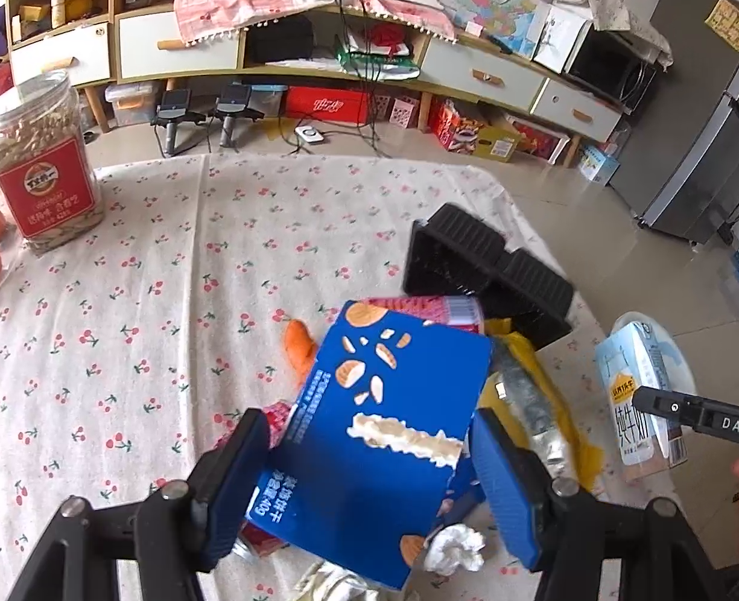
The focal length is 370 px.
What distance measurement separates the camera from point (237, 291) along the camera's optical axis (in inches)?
10.98

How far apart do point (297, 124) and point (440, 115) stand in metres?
0.505

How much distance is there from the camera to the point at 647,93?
1157 millimetres

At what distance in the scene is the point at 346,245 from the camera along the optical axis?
335 millimetres

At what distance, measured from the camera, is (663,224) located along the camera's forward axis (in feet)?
4.337

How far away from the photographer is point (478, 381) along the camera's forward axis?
116mm

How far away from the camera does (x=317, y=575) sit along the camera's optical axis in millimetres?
147

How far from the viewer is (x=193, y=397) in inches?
8.45

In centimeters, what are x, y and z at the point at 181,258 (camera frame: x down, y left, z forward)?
(-3.6, 15.5, 27.8)

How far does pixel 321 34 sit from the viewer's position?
987 millimetres

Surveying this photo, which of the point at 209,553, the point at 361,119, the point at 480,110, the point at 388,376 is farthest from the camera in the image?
the point at 480,110

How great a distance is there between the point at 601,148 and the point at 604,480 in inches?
67.65

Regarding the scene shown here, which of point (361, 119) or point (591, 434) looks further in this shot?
point (361, 119)

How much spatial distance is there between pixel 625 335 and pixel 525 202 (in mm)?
1008

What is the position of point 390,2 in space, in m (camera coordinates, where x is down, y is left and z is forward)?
(-0.901, -0.064, 0.853)

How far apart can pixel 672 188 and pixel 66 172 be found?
1.881 m

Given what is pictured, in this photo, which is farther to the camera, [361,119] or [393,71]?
[361,119]

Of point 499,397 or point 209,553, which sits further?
point 499,397

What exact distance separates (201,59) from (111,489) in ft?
3.574

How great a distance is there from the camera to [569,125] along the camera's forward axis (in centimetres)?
124.6

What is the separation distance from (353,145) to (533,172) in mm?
743

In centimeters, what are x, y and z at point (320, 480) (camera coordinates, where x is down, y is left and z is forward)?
(5.5, 1.5, 10.5)

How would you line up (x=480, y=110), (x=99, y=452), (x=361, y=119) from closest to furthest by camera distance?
(x=99, y=452)
(x=361, y=119)
(x=480, y=110)
